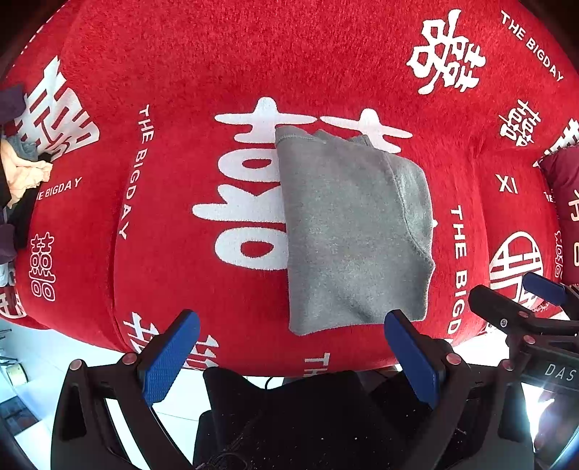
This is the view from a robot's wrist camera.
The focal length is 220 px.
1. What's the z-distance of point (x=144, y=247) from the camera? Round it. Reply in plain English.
Depth: 0.33 m.
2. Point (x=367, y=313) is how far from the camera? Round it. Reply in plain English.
Roughly 0.27 m from the viewpoint.
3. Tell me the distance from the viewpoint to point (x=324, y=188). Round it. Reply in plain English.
Maybe 0.29 m.
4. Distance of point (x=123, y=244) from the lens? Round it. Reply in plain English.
Maybe 0.33 m.
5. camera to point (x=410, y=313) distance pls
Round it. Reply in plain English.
Roughly 0.27 m.
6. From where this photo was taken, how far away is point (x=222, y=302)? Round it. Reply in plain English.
It's about 0.32 m away.
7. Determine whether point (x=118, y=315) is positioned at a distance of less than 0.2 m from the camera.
No
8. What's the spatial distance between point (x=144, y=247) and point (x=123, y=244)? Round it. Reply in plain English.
Roughly 0.06 m in a straight line.
